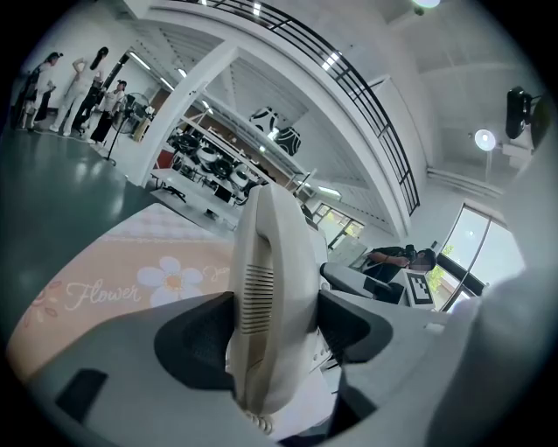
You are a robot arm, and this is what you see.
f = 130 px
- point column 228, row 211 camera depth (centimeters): 202.5
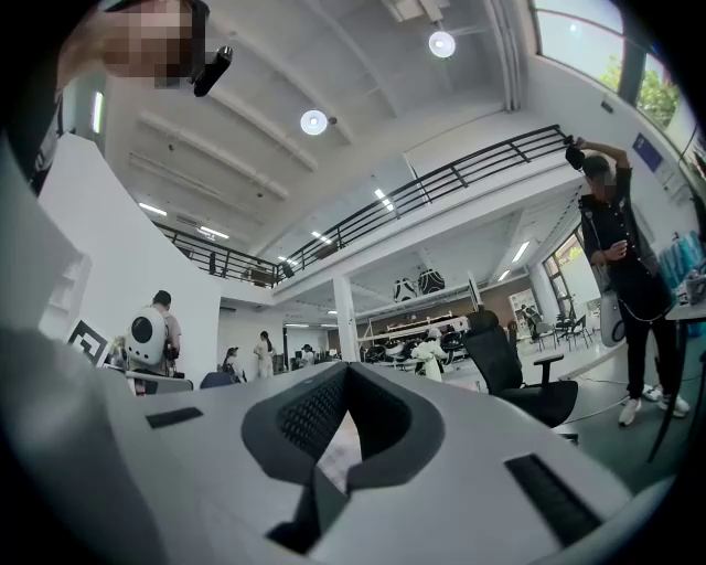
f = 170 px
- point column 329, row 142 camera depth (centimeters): 410.2
